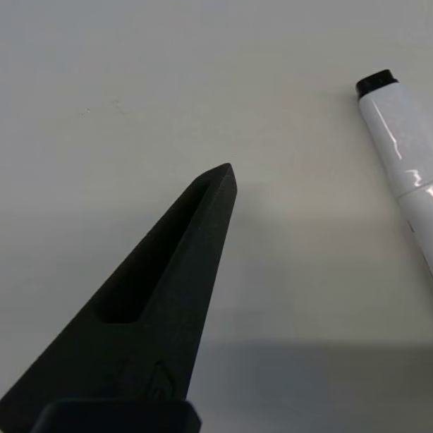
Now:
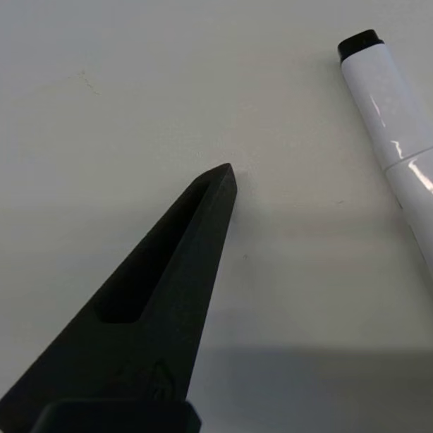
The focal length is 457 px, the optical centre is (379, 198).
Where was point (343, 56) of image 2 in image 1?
[360, 93]
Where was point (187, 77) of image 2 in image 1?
[216, 108]
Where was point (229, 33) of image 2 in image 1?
[255, 68]
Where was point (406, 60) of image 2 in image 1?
[416, 96]
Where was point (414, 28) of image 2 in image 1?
[423, 67]
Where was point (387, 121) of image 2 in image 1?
[401, 153]
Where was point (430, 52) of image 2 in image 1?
out of view
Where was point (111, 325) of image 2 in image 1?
on the gripper
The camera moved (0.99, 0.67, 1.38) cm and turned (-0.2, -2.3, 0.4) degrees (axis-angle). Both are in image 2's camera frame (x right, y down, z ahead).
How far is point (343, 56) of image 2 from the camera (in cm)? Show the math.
Same point in image 1: (360, 93)
Lens distortion: small
Without the rotation = (360, 93) rotated by (0.2, 2.3, -0.4) degrees = (378, 91)
Shift in x = 378 − 343 = 35 px
Pixels from centre = 378 − 379 = -1 px
Depth = (focal length × move right − pixels from centre × move ahead) / shift = (457 × 0.99 − (-1) × 1.38) / 35 = (452.43 − (-1.38)) / 35 = 453.81 / 35 = 13.0 cm
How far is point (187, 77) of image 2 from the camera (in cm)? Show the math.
Same point in image 1: (216, 108)
Lens distortion: small
Without the rotation = (216, 108) rotated by (0.2, 2.3, -0.4) degrees = (236, 109)
Shift in x = 236 − 187 = 49 px
Pixels from centre = 236 − 379 = -143 px
Depth = (focal length × move right − pixels from centre × move ahead) / shift = (457 × 0.99 − (-143) × 1.38) / 49 = (452.43 − (-197.34)) / 49 = 649.77 / 49 = 13.3 cm
